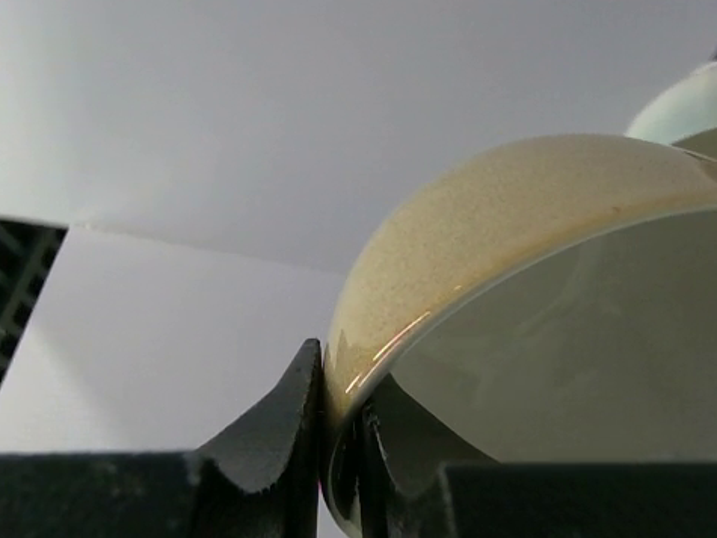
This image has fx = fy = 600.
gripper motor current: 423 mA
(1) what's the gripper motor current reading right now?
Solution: 423 mA
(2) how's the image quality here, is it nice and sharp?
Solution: not really, it's a bit soft and grainy.
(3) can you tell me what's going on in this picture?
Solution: a gripper has its fingers on either side of the rim of a tan, rounded dish with a pale inside, with another pale rounded item partly in view behind it.
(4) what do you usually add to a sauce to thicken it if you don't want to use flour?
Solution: cornstarch mixed with cold water
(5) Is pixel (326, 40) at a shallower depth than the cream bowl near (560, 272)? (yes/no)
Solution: no
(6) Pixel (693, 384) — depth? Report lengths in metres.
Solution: 0.145
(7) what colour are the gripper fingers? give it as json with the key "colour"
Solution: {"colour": "black"}
